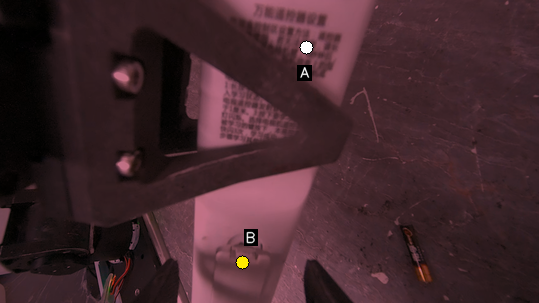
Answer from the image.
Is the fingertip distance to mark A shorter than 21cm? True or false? True
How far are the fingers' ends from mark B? Estimated at 0.3cm.
